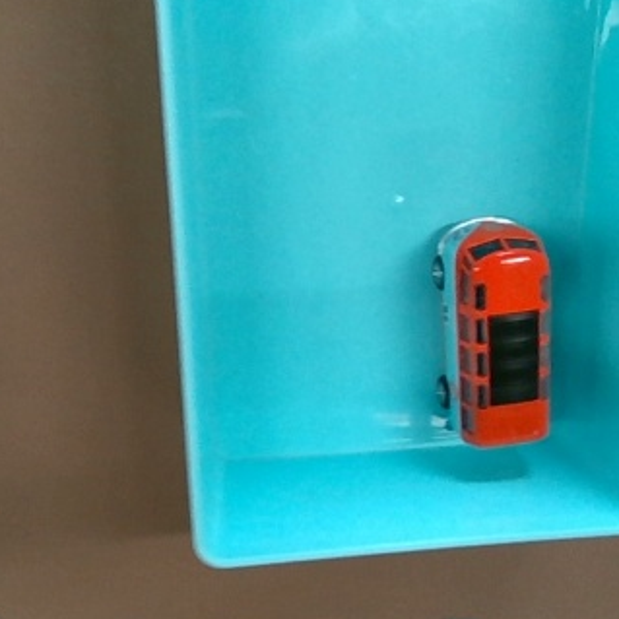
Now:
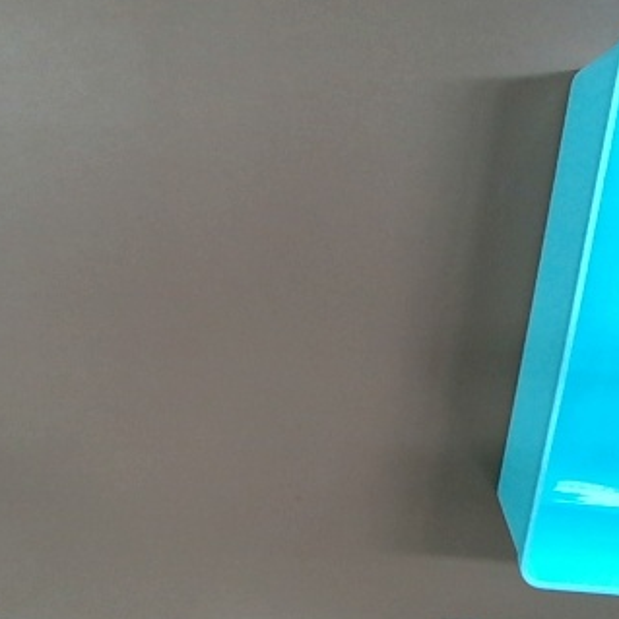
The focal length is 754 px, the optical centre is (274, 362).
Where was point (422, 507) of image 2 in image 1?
[124, 487]
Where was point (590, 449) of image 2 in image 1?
[307, 383]
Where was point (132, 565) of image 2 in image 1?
out of view
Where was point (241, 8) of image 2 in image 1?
out of view
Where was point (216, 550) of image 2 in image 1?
out of view
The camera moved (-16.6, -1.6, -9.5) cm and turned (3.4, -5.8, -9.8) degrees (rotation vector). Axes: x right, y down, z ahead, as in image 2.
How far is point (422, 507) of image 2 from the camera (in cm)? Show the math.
Match in image 1: (124, 487)
Lens distortion: small
Without the rotation = (124, 487) rotated by (-3.4, 5.8, 9.8) degrees = (178, 510)
Parallax in x = 178 - 422 = -244 px
Pixels from centre = 178 - 274 = -96 px
Depth = (focal length * move right - pixels from centre * move ahead) / parallax = (754 * (-16.6) - (-96) * (-9.5)) / (-244) = (-12516.4 - 912) / (-244) = -13428.4 / (-244) = 55.0 cm
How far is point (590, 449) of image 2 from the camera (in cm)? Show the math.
Match in image 1: (307, 383)
Lens distortion: small
Without the rotation = (307, 383) rotated by (-3.4, 5.8, 9.8) degrees = (376, 440)
Parallax in x = 376 - 590 = -214 px
Pixels from centre = 376 - 274 = 102 px
Depth = (focal length * move right - pixels from centre * move ahead) / parallax = (754 * (-16.6) - 102 * (-9.5)) / (-214) = (-12516.4 - (-969)) / (-214) = -11547.4 / (-214) = 54.0 cm
